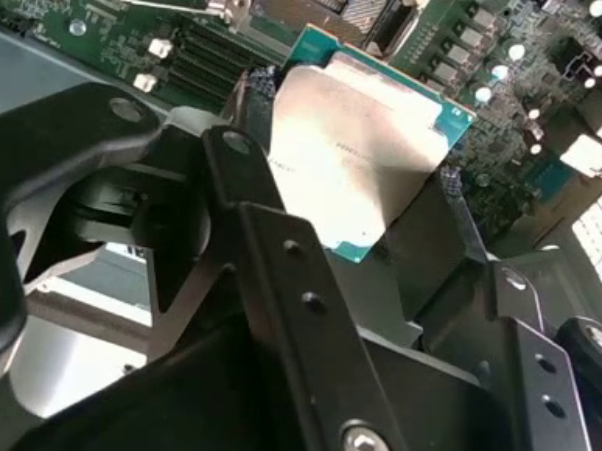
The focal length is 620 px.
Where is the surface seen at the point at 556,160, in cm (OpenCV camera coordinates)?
(13.9, -3.5, 33.4)

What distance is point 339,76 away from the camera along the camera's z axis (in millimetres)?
136

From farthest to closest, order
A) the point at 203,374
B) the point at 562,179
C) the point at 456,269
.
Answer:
the point at 562,179
the point at 456,269
the point at 203,374

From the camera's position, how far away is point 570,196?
32.6 cm

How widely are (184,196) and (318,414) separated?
0.179 ft

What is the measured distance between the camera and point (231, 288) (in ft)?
0.299

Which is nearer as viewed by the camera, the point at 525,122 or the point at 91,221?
the point at 91,221

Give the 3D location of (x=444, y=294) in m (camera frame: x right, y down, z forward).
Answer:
(0.030, 0.015, 0.132)

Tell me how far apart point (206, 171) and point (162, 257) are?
0.018 meters

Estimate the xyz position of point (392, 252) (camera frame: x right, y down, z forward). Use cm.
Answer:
(2.3, 0.7, 15.7)

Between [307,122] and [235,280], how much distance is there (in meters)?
0.063

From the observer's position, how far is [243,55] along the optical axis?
0.300 meters

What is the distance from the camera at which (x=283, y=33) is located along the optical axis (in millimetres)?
294

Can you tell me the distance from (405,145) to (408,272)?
0.030 meters

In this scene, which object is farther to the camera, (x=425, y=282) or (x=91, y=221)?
(x=425, y=282)

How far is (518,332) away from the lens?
0.329ft

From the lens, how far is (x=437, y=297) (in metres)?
0.133

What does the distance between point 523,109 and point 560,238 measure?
70 mm

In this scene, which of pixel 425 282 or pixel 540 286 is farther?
pixel 540 286

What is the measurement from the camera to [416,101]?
141 mm

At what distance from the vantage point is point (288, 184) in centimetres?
15.2

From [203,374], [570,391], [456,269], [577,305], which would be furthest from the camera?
[577,305]
